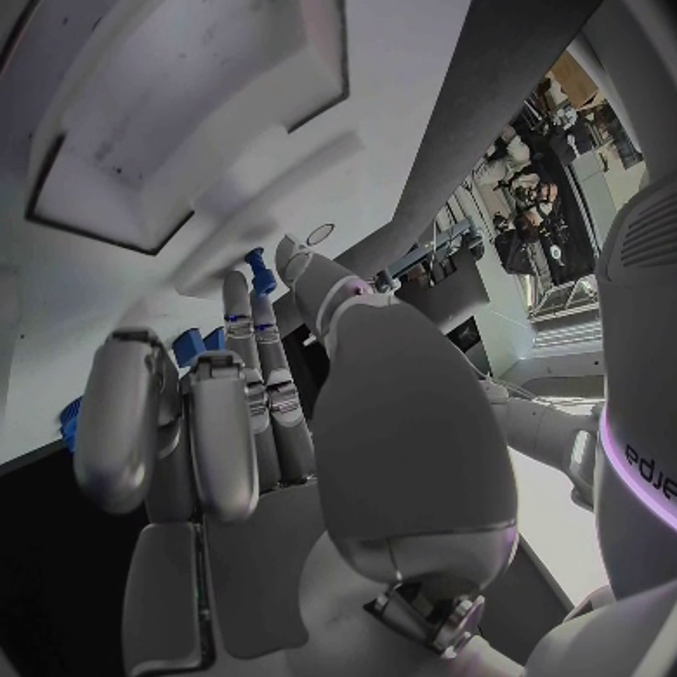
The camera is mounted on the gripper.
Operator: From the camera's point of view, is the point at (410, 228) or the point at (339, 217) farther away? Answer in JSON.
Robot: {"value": "point at (410, 228)"}
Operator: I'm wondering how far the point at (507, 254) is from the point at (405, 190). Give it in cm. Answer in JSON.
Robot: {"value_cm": 296.7}
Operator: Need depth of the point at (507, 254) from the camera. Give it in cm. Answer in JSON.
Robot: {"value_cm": 232.0}
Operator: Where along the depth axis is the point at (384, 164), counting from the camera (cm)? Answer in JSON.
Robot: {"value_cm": 13.2}
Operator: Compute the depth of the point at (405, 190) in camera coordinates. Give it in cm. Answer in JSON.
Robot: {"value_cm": 20.3}
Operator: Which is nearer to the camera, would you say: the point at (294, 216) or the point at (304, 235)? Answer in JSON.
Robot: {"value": "point at (294, 216)"}
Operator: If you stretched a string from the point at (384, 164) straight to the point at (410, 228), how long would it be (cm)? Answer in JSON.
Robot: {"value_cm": 24.3}
